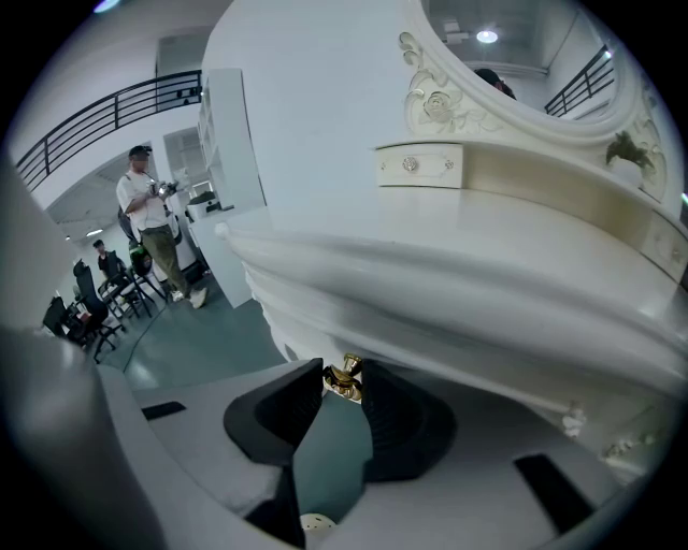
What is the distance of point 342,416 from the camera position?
0.52 m

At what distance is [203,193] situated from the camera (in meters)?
1.65

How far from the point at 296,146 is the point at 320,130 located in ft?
0.68

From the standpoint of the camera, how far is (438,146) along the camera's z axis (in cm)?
20.0

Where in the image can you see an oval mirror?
(526, 53)

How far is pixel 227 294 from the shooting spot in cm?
116.0

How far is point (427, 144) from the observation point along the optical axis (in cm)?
20.6

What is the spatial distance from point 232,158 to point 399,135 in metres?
1.19

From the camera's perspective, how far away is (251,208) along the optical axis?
111.5 cm

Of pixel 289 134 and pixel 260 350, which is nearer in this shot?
pixel 289 134

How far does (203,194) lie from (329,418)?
108.40 inches

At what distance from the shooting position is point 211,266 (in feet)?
3.32

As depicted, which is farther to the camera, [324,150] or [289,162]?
[289,162]

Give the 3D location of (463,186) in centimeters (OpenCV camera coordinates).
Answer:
(22.0, -16.8, 23.3)

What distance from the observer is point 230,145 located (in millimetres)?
824

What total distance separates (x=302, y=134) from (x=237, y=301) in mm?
1299

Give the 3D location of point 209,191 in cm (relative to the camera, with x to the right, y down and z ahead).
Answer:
(-185.5, -118.8, 168.7)

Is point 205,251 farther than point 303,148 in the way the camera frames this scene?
Yes

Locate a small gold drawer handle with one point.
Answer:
[344,379]
